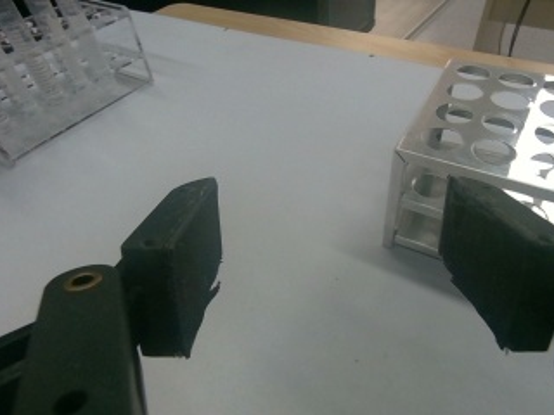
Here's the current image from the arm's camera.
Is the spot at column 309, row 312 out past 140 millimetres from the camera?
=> yes
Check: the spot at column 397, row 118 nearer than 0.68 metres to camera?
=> yes
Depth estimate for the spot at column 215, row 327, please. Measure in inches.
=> About 7.8 inches from the camera.
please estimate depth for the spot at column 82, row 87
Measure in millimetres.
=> The depth is 347 millimetres.
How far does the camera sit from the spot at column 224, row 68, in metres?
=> About 0.407 metres.
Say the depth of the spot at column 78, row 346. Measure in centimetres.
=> It's 5.6 centimetres away.
